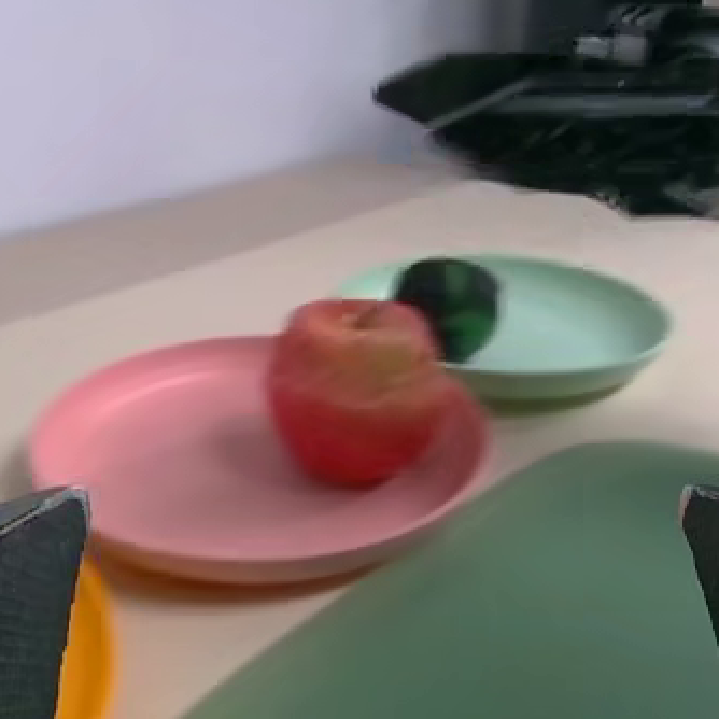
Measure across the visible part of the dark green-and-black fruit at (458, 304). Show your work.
Physical size: about 5.6 cm
Opposite edges: (420, 260), (489, 340)
Apparent size = sqrt((489 - 420)^2 + (340 - 260)^2) = 106 px
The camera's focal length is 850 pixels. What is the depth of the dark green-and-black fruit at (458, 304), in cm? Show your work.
Depth = focal length * physical size / apparent size = 850 * 5.6 / 106 = 44.9 cm
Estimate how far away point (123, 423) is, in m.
0.398
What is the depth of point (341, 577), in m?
0.304
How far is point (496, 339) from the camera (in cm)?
50.2
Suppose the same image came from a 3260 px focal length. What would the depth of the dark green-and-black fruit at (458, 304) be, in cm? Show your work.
Depth = focal length * physical size / apparent size = 3260 * 5.6 / 106 = 172.2 cm
